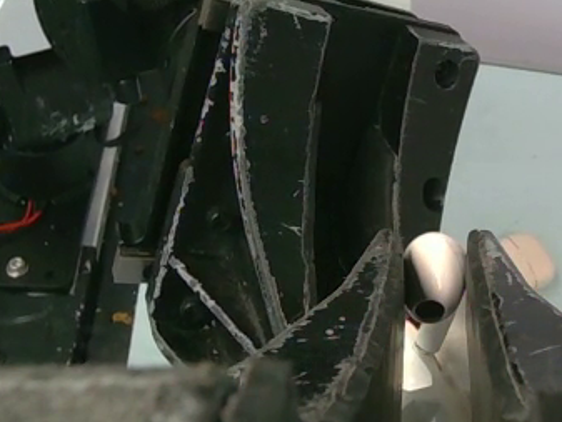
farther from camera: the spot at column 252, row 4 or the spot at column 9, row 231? spot at column 9, row 231
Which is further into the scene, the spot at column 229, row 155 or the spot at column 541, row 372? spot at column 229, row 155
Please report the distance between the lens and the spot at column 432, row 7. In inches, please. 32.9
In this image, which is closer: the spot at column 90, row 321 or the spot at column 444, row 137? spot at column 444, row 137
